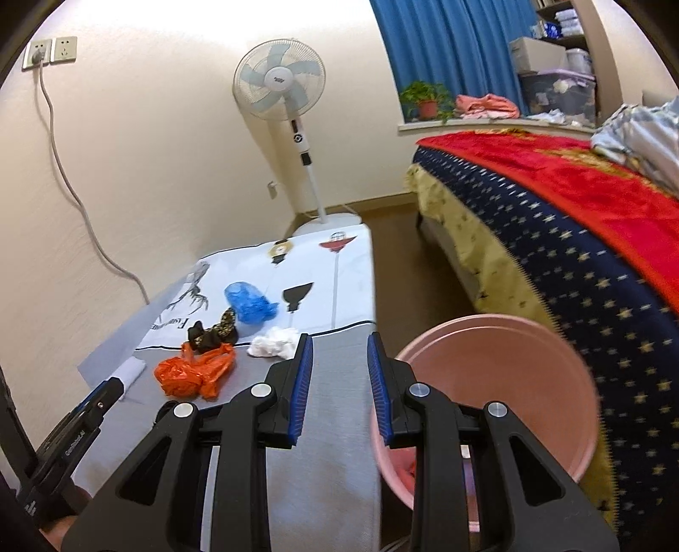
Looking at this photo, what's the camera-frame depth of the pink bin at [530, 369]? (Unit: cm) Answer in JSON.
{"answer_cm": 25.5}

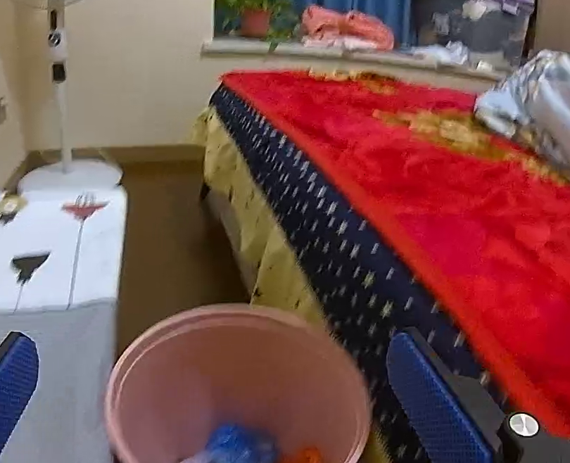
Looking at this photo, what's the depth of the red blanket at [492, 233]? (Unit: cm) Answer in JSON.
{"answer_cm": 40.4}

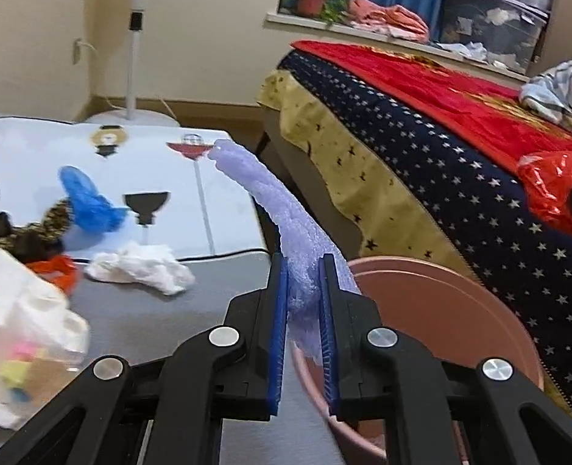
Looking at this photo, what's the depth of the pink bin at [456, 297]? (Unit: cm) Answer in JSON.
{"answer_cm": 39.8}

